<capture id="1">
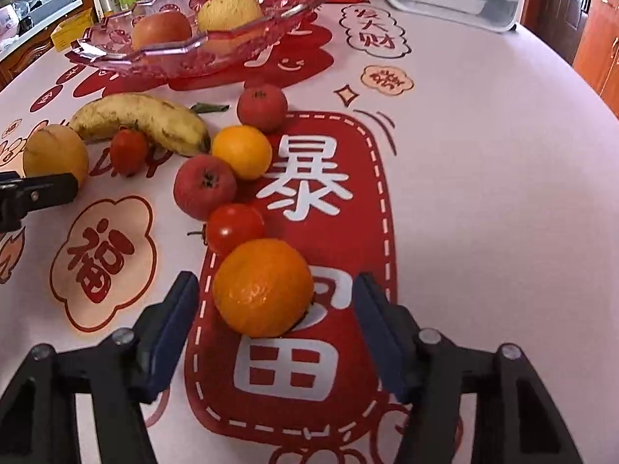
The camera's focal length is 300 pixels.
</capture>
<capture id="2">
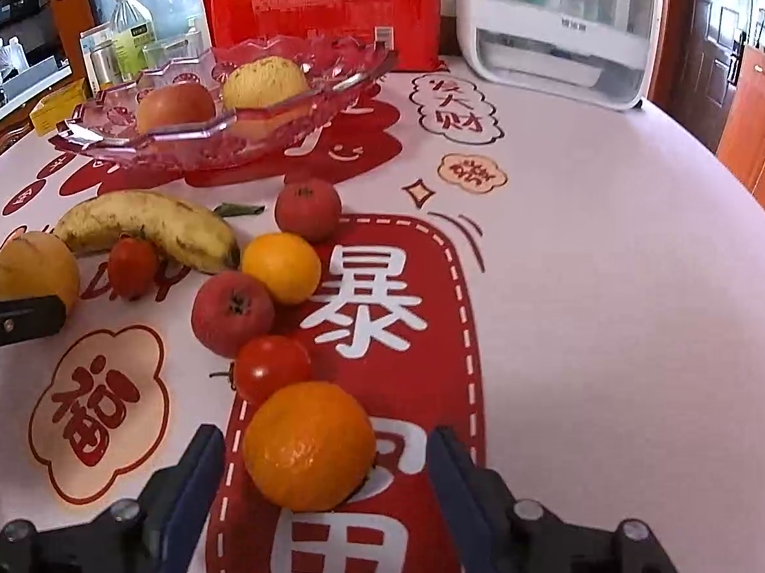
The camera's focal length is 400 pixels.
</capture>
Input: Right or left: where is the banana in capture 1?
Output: left
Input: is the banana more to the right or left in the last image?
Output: left
